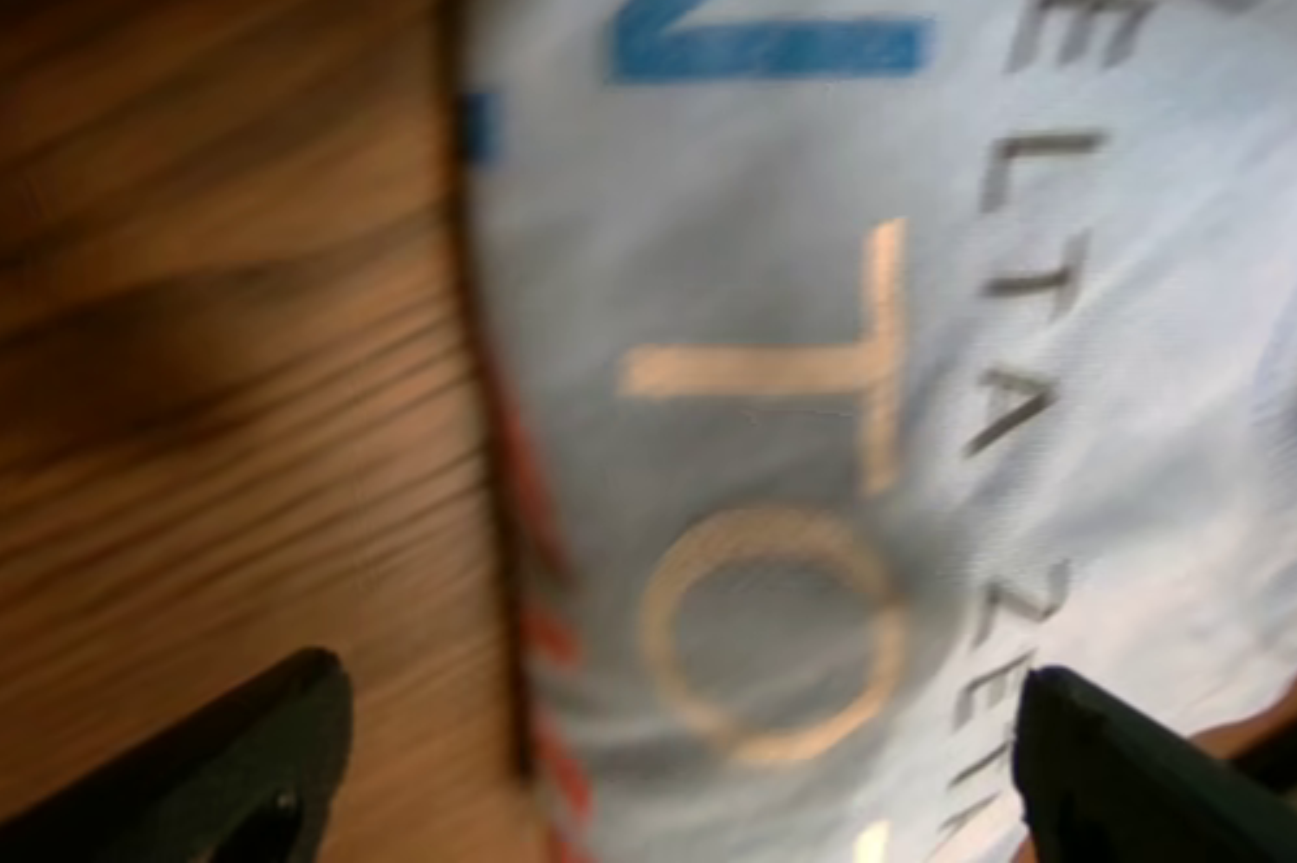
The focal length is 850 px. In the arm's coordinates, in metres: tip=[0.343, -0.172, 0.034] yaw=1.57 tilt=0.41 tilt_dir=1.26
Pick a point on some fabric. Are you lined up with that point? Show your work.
Fabric: pixel (960, 201)
Going straight down, the gripper lands at: (649, 628)
Offset right in the picture ≈ 0.038 m
Offset up in the picture ≈ 0.048 m
Picture right, in the arm's axes = (cos(yaw), sin(yaw)) = (cos(1.57), sin(1.57)) = (0.001, 1.000)
Picture up, in the arm's axes = (-sin(yaw), cos(yaw)) = (-1.000, 0.001)
Move = offset right × picture right + offset up × picture up = 0.038 × (0.001, 1.000) + 0.048 × (-1.000, 0.001) = (-0.048, 0.038) m
New position = tip + move = (0.343, -0.172) + (-0.048, 0.038) = (0.295, -0.134) m
Length of the move = √((-0.048)² + 0.038²) = 0.061 m
Lined up (within 0.02 m)? 0.061 ≥ 0.02, so no
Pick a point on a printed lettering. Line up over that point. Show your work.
Printed lettering: pixel (1087, 3)
Going straight down, the gripper lands at: (649, 628)
Offset right in the picture ≈ 0.053 m
Offset up in the picture ≈ 0.067 m
Picture right, in the arm's axes = (cos(yaw), sin(yaw)) = (cos(1.57), sin(1.57)) = (0.001, 1.000)
Picture up, in the arm's axes = (-sin(yaw), cos(yaw)) = (-1.000, 0.001)
Move = offset right × picture right + offset up × picture up = 0.053 × (0.001, 1.000) + 0.067 × (-1.000, 0.001) = (-0.067, 0.053) m
New position = tip + move = (0.343, -0.172) + (-0.067, 0.053) = (0.276, -0.119) m
Length of the move = √((-0.067)² + 0.053²) = 0.085 m
Lined up already (within 0.02 m)? 0.085 ≥ 0.02, so no
